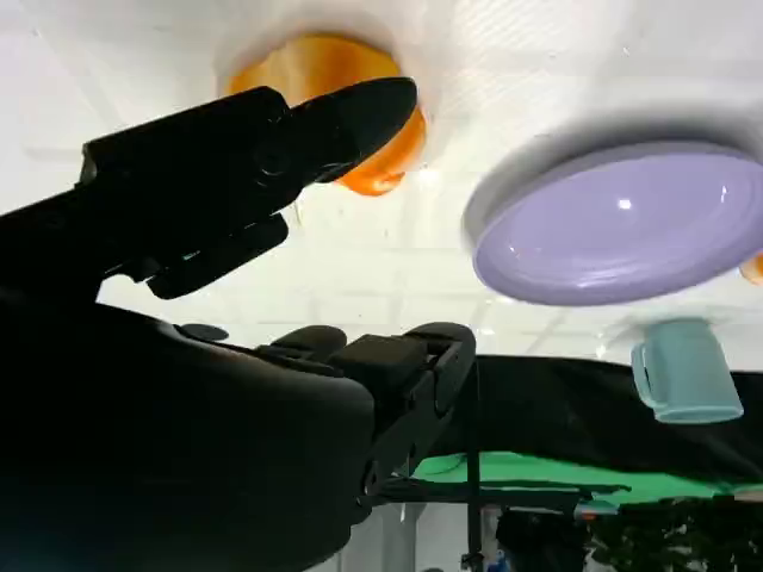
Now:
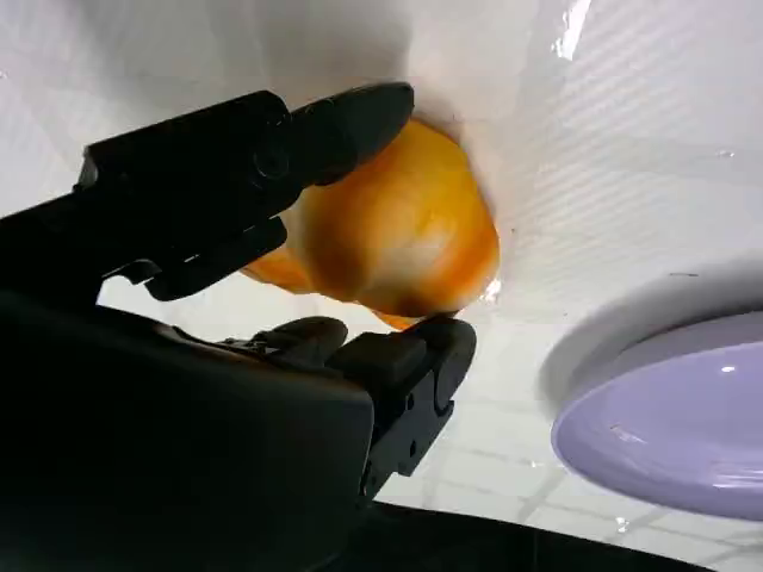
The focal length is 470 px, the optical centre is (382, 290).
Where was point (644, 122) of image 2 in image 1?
[503, 39]
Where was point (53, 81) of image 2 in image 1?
[82, 36]
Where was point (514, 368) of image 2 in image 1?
[443, 220]
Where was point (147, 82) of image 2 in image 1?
[163, 33]
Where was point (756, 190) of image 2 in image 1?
[573, 76]
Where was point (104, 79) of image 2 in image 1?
[127, 32]
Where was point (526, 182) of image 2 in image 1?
[437, 83]
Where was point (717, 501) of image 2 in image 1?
[586, 295]
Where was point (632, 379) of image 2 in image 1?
[522, 214]
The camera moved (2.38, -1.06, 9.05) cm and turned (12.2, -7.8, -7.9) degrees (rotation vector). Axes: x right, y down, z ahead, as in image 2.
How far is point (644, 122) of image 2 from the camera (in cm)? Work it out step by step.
In image 1: (503, 39)
Lens distortion: small
Without the rotation = (503, 39) rotated by (-12.2, 7.8, 7.9) degrees = (587, 169)
Disparity in x = 587 − 644 = -57 px
Pixels from centre = 587 − 382 = 205 px
Depth = (focal length × move right − pixels from centre × move ahead) / disparity = (470 × 2.38 − 205 × 9.05) / (-57) = (1118.6 − 1855.25) / (-57) = -736.65 / (-57) = 12.9 cm
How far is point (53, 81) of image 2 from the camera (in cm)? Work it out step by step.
In image 1: (82, 36)
Lens distortion: small
Without the rotation = (82, 36) rotated by (-12.2, 7.8, 7.9) degrees = (211, 137)
Disparity in x = 211 − 53 = 158 px
Pixels from centre = 211 − 382 = -171 px
Depth = (focal length × move right − pixels from centre × move ahead) / disparity = (470 × 2.38 − (-171) × 9.05) / 158 = (1118.6 − (-1547.55)) / 158 = 2666.15 / 158 = 16.9 cm
